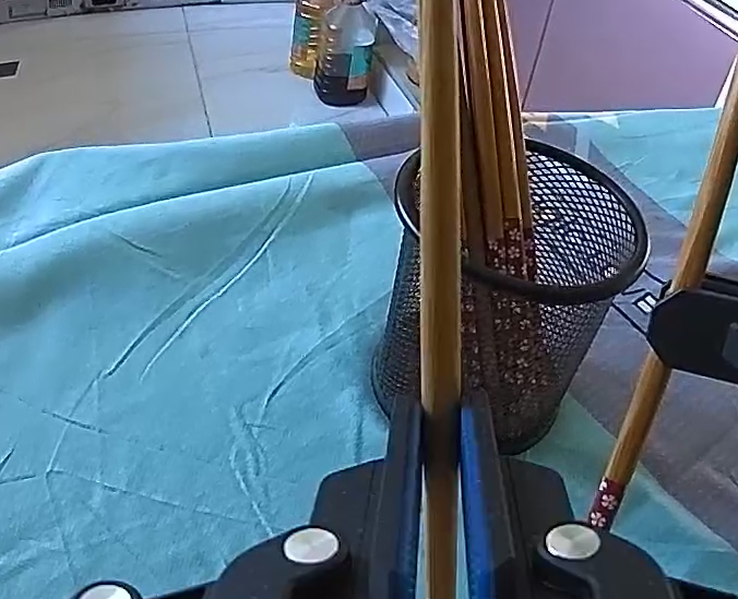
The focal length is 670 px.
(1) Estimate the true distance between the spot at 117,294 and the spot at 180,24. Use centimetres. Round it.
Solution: 218
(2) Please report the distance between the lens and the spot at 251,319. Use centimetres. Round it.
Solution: 28
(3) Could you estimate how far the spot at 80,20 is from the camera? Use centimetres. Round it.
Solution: 212
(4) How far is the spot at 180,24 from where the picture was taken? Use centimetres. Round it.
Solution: 216
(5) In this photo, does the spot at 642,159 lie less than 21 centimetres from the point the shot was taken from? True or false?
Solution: false
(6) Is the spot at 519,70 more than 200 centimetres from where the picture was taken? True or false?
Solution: false
